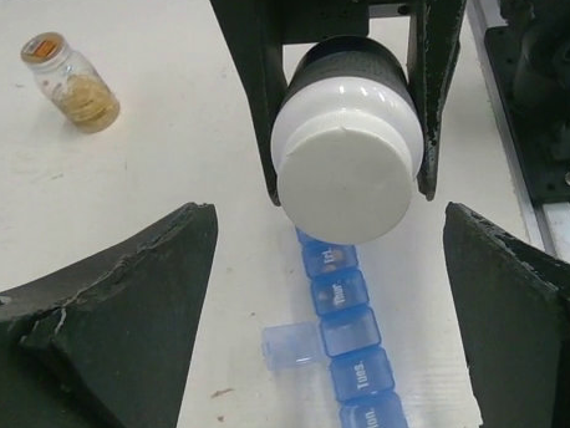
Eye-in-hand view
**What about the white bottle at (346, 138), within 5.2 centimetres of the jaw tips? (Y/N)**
Y.

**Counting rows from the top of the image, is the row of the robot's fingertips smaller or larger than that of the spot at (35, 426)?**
Smaller.

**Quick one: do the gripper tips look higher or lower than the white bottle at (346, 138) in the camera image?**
Lower.

